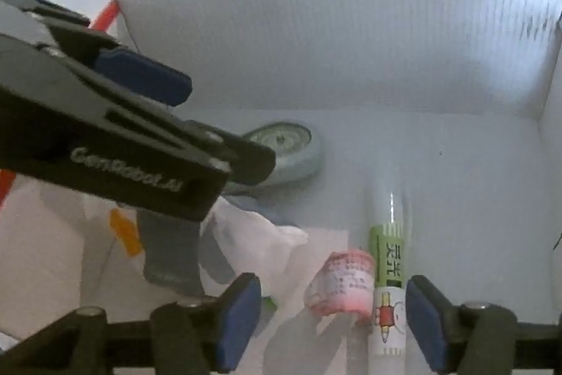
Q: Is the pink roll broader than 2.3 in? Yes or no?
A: no
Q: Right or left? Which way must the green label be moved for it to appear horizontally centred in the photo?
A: left
